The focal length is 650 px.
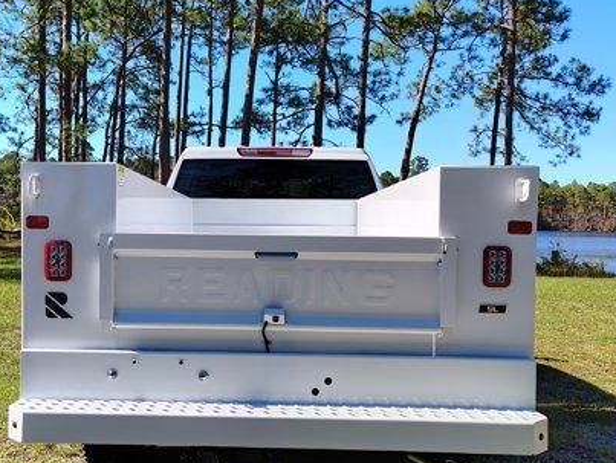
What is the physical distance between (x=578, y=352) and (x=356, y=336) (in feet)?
17.6

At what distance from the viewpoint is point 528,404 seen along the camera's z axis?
282 centimetres

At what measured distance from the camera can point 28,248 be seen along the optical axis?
272 cm

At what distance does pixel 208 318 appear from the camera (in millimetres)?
2771

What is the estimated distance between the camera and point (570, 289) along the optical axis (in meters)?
13.9

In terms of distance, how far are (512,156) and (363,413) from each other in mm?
22930

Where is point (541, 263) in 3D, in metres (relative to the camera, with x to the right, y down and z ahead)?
(6.81, 0.97, 19.74)

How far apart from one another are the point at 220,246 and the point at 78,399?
0.90 m

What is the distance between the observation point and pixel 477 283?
2.85 meters

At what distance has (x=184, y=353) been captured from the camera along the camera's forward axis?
276cm

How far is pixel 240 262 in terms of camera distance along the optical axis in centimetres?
279

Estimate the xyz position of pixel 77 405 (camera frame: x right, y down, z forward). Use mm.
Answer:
(-966, 730, 2621)

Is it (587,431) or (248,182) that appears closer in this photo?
(587,431)

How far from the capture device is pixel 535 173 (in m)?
2.84

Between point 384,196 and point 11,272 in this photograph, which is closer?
point 384,196

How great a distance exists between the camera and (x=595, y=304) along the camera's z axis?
1135 centimetres

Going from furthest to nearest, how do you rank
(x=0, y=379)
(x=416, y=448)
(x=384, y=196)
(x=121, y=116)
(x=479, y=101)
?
(x=121, y=116), (x=479, y=101), (x=0, y=379), (x=384, y=196), (x=416, y=448)

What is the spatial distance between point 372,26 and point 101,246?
22873 mm

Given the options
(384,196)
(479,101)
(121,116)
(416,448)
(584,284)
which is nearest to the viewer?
(416,448)

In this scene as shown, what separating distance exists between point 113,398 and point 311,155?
356 cm

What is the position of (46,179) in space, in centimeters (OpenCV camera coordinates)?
(-113, -23, 275)

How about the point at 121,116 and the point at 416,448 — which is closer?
the point at 416,448

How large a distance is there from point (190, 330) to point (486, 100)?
82.5 ft
